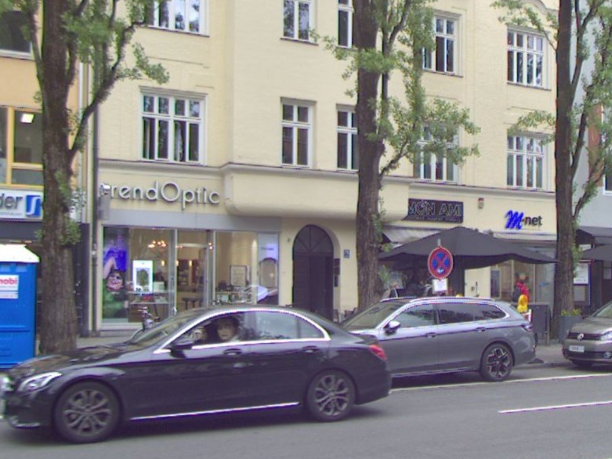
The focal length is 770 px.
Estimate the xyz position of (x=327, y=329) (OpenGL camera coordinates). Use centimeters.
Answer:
(29, -124, -989)

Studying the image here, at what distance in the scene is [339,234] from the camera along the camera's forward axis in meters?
25.1

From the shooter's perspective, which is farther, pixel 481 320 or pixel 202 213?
pixel 202 213

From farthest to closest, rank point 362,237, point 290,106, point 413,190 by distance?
point 413,190
point 290,106
point 362,237

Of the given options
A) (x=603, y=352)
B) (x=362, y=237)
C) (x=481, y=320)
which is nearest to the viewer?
(x=481, y=320)

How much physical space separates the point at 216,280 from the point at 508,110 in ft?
40.6

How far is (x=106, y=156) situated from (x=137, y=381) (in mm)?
14639

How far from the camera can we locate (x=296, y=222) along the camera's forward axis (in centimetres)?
2449

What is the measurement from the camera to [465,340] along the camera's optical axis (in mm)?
13230

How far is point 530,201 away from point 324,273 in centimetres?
843

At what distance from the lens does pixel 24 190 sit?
69.9 ft

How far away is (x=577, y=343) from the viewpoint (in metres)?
15.3

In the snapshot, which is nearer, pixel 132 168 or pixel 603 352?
pixel 603 352

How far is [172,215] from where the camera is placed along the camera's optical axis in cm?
2297

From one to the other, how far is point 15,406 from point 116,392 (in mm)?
2949

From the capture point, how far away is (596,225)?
2832 centimetres

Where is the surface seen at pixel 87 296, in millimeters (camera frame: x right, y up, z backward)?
(-6078, -1807, -21894)

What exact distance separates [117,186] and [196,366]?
1444cm

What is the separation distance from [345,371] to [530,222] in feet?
67.1

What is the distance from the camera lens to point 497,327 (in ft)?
44.1

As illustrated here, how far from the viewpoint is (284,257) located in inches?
957

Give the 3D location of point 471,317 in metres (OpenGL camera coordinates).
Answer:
(2.92, -1.50, -13.39)

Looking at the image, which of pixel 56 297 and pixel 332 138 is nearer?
pixel 56 297
